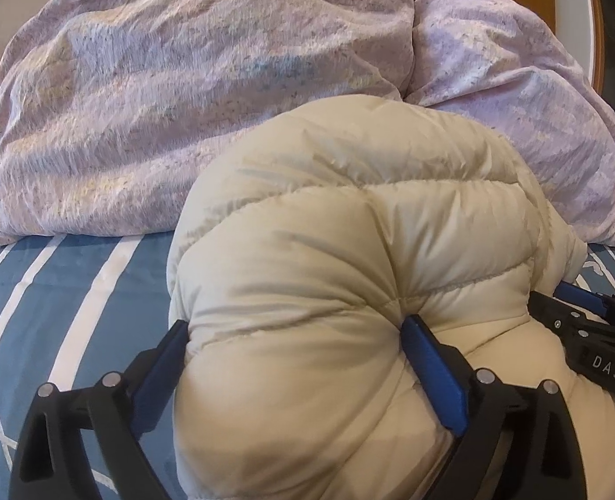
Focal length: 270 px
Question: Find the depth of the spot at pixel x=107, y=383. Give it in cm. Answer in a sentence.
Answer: Relative to the camera, the spot at pixel x=107, y=383 sits at a depth of 5.8 cm.

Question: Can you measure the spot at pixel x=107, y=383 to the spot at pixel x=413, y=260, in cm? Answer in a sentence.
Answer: The 3D distance between the spot at pixel x=107, y=383 and the spot at pixel x=413, y=260 comes to 11.7 cm.

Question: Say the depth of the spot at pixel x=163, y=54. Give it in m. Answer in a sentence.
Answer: Relative to the camera, the spot at pixel x=163, y=54 sits at a depth of 0.166 m.

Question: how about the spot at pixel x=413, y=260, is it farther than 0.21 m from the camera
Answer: no

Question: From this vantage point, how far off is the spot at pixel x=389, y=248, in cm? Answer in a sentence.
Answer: The distance from the camera to the spot at pixel x=389, y=248 is 9.9 cm.

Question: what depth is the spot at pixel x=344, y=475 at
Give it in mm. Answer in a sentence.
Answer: The estimated depth of the spot at pixel x=344, y=475 from the camera is 61 mm.

